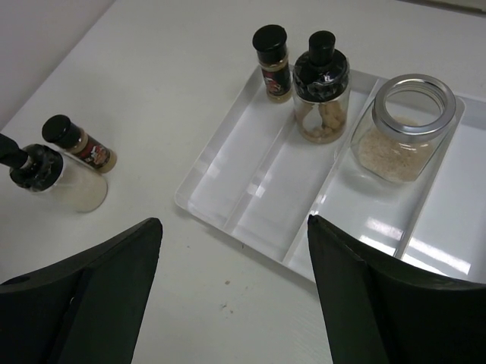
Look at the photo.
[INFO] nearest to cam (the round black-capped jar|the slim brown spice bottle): The round black-capped jar.
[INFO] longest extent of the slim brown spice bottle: 102 mm.
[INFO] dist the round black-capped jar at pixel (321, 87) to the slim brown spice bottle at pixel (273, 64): 92 mm.
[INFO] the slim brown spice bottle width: 34 mm.
